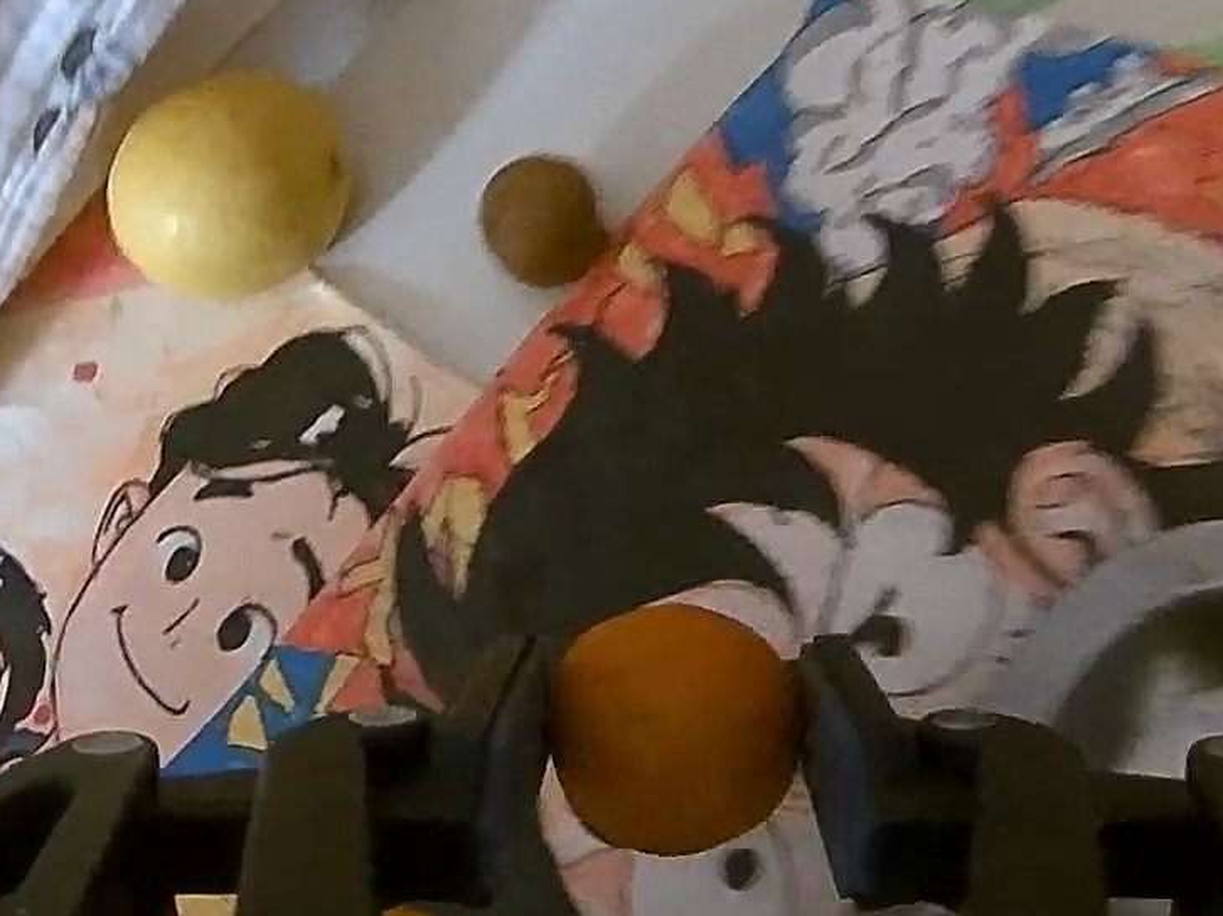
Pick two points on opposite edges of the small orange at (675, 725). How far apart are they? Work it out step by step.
Real size ≈ 2.7 cm
Edges: (675, 603), (675, 854)
Size in pixels = 854 - 603 = 251 px
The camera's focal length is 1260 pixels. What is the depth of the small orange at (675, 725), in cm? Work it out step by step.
Distance = focal length × real size / size in pixels = 1260 × 2.7 / 251 = 13.6 cm
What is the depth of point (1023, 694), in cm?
17.6
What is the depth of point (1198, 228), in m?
0.21
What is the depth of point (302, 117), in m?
0.28
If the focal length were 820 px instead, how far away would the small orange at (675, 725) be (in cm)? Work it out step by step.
Distance = focal length × real size / size in pixels = 820 × 2.7 / 251 = 8.8 cm
